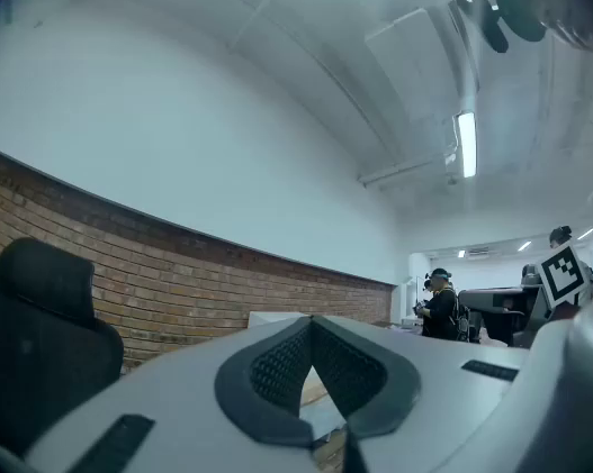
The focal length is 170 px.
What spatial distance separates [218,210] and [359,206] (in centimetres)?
191.7

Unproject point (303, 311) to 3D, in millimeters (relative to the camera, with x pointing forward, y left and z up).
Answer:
(1523, -59, -713)

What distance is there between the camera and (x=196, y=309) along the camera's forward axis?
3.069 feet

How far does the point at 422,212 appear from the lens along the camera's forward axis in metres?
3.307

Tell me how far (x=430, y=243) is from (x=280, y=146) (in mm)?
3534

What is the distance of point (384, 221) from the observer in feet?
9.720

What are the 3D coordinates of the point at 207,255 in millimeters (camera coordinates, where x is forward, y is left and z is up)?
(1044, 580, -124)

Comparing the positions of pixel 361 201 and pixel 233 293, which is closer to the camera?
pixel 233 293

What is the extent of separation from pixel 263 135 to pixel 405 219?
365.6cm

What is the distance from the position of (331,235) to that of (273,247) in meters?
0.737

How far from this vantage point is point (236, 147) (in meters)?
1.120

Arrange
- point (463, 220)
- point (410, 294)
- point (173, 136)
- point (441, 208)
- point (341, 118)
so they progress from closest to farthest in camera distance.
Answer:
1. point (173, 136)
2. point (341, 118)
3. point (463, 220)
4. point (441, 208)
5. point (410, 294)

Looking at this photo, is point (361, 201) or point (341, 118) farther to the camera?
point (361, 201)

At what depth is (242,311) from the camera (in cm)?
113.8

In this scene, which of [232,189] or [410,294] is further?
[410,294]

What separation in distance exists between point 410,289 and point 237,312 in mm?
4164

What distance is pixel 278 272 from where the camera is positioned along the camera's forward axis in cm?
140.8

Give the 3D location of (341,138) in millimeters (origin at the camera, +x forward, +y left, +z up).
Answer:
(2163, -626, 1394)

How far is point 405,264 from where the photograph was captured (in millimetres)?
3268

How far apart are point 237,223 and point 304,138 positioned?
1212 millimetres

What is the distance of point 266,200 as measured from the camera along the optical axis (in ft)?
4.096

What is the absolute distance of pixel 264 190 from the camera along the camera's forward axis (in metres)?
1.252

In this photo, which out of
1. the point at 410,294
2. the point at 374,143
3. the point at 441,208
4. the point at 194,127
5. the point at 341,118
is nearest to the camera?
the point at 194,127
